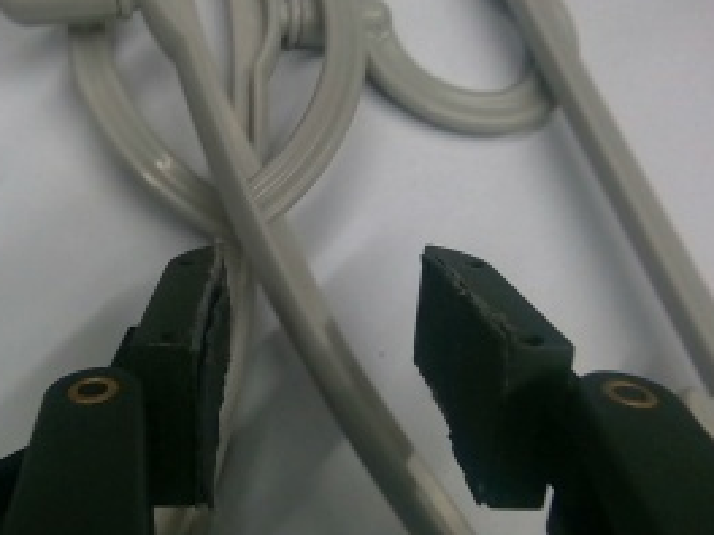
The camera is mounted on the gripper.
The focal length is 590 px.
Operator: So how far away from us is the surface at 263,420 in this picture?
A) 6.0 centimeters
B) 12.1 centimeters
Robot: B
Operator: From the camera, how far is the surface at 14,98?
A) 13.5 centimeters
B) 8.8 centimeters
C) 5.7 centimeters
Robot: A
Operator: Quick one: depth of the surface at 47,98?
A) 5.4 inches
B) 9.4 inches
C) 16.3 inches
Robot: A
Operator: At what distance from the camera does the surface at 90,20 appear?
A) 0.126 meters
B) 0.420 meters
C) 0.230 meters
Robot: A
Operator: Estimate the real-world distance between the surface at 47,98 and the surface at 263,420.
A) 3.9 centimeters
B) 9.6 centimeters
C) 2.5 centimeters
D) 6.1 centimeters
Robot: B
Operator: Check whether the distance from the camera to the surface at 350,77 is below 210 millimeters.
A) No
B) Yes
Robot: B
